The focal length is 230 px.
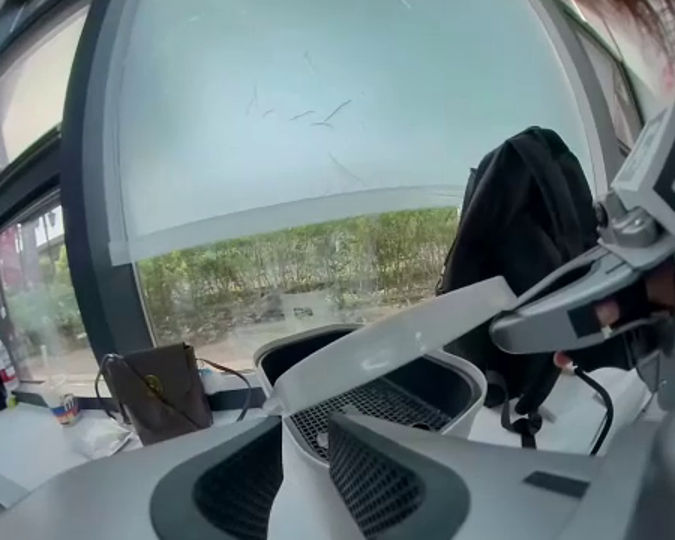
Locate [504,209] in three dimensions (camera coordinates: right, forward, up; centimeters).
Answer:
(25.7, 31.7, 9.9)

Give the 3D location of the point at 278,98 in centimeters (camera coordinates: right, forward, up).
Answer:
(-11.3, 42.4, 37.0)

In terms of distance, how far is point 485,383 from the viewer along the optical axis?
0.15 metres

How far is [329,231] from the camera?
47.8cm

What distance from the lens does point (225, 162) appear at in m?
0.42

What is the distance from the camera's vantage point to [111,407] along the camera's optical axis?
32.0 cm

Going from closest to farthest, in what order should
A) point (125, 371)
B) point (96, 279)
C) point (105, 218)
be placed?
1. point (125, 371)
2. point (96, 279)
3. point (105, 218)

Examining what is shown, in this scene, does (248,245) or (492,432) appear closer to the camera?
(492,432)

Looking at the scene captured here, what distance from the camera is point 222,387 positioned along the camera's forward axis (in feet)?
1.25

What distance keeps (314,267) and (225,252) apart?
0.19m

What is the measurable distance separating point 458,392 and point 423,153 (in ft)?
1.61

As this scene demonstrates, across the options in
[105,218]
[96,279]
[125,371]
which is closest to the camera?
[125,371]

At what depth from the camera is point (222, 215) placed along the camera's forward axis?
1.386ft

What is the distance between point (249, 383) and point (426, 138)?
662 millimetres

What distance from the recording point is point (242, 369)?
0.47 metres

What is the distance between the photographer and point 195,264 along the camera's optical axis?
0.43m

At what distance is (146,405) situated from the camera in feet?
0.85

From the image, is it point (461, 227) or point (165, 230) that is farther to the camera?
point (165, 230)

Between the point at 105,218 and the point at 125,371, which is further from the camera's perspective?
the point at 105,218

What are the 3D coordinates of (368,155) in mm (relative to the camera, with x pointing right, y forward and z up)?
(68, 469, 244)

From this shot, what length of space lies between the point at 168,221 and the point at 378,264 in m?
0.47

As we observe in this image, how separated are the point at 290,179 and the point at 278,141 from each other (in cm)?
8.5

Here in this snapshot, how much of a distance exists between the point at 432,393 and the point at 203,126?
61.3cm
